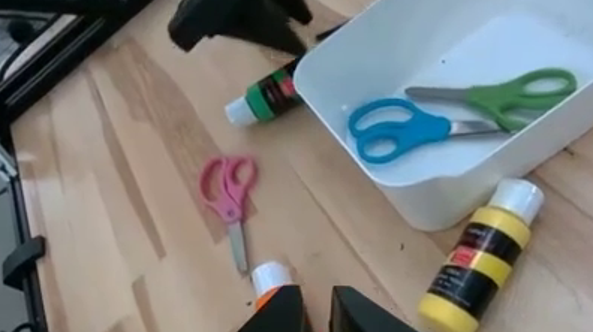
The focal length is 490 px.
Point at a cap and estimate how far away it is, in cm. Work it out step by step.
Pixel: (518, 196)
Edge pixels: (497, 188), (539, 209)
Size in the image = √((539 - 497)² + (209 - 188)²) = 47 px
Real size ≈ 2.6 cm
Depth = focal length · real size / size in the image = 490 · 2.6 / 47 = 27.1 cm
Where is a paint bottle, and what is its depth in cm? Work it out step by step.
Pixel: (496, 237)
Edge pixels: (440, 331), (527, 182)
Size in the image = √((527 - 440)² + (331 - 182)²) = 173 px
Real size ≈ 10.1 cm
Depth = focal length · real size / size in the image = 490 · 10.1 / 173 = 28.6 cm
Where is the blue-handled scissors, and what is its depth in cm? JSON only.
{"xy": [426, 129], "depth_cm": 35.0}
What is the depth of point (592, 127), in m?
0.308
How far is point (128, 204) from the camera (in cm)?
48.6
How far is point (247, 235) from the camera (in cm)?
39.8
